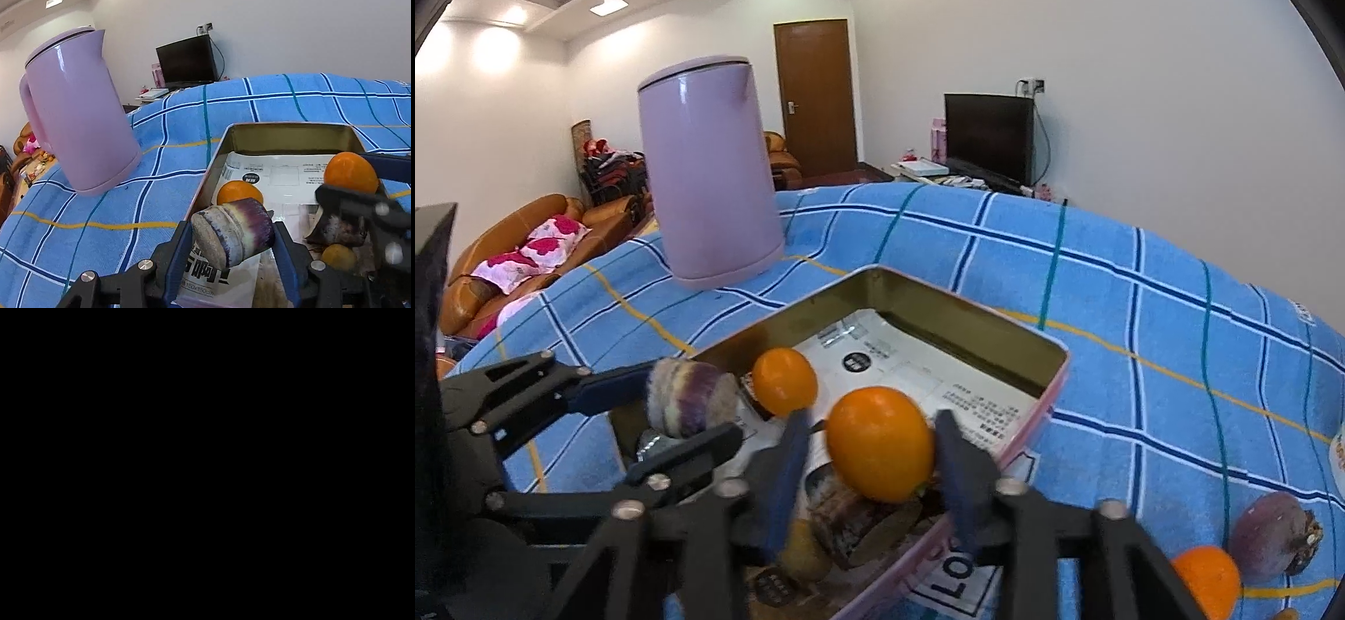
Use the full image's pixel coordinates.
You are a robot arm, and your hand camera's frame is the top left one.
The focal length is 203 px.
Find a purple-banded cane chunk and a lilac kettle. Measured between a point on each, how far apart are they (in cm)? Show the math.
Purple-banded cane chunk: pixel (234, 237), depth ~ 9.6 cm
Lilac kettle: pixel (80, 109), depth ~ 19.0 cm
Offset in the image plane ~ 21.8 cm
Depth offset = 19.0 - 9.6 = 9.4 cm
Straight-line distance = sqrt(offset in the image plane**2 + depth offset**2) = sqrt(21.8**2 + 9.4**2) = 23.7 cm
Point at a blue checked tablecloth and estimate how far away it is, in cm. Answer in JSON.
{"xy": [103, 211], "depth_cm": 21.3}
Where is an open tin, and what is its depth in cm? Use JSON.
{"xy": [290, 127], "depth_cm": 22.3}
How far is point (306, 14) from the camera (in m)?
0.949
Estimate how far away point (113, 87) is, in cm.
24.0
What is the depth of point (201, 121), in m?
0.318
